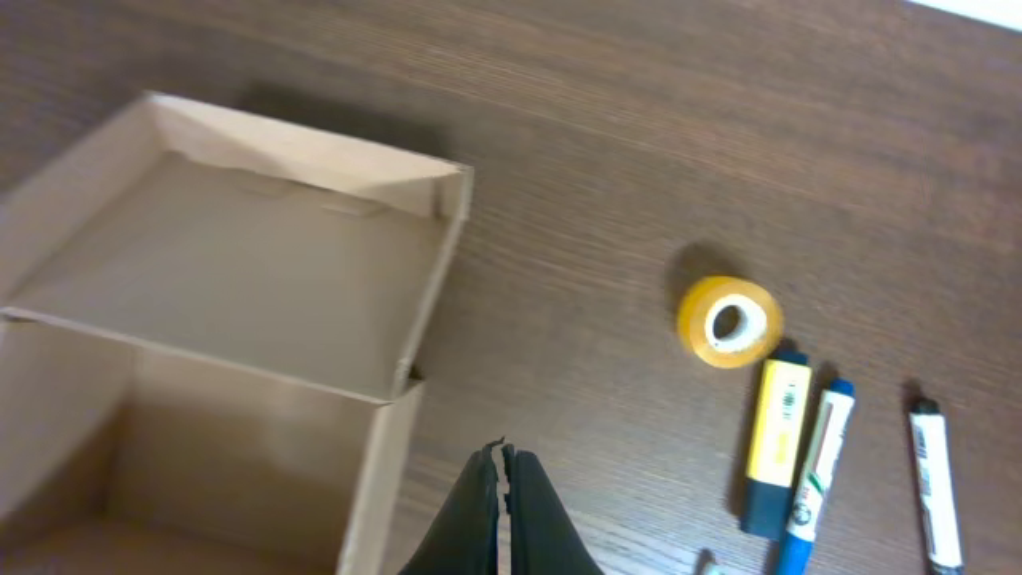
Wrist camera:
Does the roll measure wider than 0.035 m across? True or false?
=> True.
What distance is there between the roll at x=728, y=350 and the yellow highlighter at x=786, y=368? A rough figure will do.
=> 0.04 m.
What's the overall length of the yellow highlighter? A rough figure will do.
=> 0.11 m.
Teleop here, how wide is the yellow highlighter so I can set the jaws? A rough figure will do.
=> 0.03 m.
